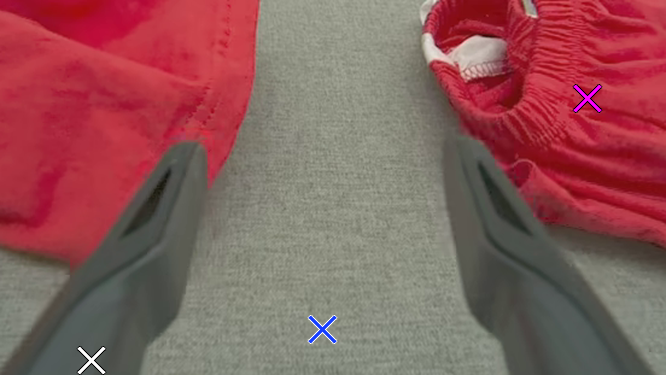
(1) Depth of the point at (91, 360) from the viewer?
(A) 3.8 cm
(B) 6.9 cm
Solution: B
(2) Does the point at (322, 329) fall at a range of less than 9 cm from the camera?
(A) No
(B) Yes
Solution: A
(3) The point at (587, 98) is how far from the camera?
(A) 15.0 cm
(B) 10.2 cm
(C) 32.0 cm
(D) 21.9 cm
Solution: D
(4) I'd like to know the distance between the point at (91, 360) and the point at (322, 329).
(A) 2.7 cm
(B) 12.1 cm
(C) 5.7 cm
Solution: B
